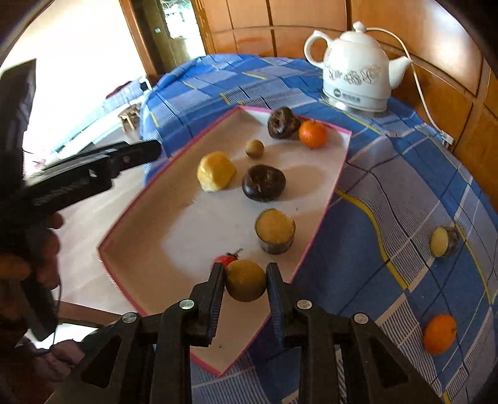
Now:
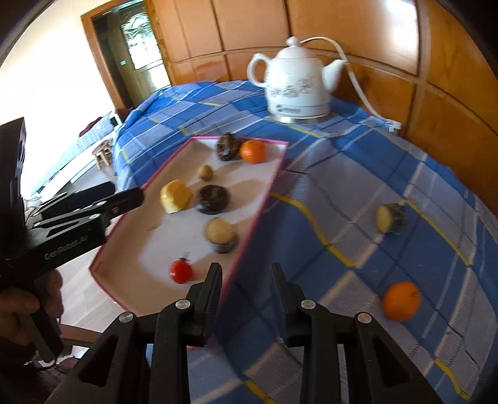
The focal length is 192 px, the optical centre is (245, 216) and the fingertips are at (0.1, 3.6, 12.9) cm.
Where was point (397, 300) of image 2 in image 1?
[437, 333]
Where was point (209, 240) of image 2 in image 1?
[257, 235]
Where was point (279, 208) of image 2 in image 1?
[342, 207]
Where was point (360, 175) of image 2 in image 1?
[418, 186]
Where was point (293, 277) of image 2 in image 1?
[353, 292]
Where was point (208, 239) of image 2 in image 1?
[257, 233]
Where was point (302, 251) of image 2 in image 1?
[365, 264]
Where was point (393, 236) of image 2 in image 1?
[442, 262]
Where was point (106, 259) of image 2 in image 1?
[120, 236]
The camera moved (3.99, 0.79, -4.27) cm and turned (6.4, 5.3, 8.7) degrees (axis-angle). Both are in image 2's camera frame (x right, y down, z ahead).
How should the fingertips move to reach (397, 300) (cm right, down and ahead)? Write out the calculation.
Match in image 1: (437, 333)
Lens distortion: too large to triangulate
Estimated depth ≈ 12.5 cm
Right of the camera ≈ 14.4 cm
Down from the camera ≈ 7.9 cm
Offset = (right, down, depth) - fingertips = (14.4, 7.9, 12.5) - (0.1, 3.6, 12.9) = (14.3, 4.3, -0.4) cm
Between the fingers? no
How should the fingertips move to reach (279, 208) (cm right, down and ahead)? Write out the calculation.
Match in image 1: (342, 207)
Lens distortion: too large to triangulate
Estimated depth ≈ 22.8 cm
Right of the camera = (x - centre x) * depth / focal length = (279 - 245) * 22.8 / 192 = 4.0 cm
Down from the camera = (y - centre y) * depth / focal length = (208 - 216) * 22.8 / 192 = -1.0 cm
Offset = (right, down, depth) - fingertips = (4.0, -1.0, 22.8) - (0.1, 3.6, 12.9) = (3.9, -4.6, 9.9) cm
Between the fingers? no
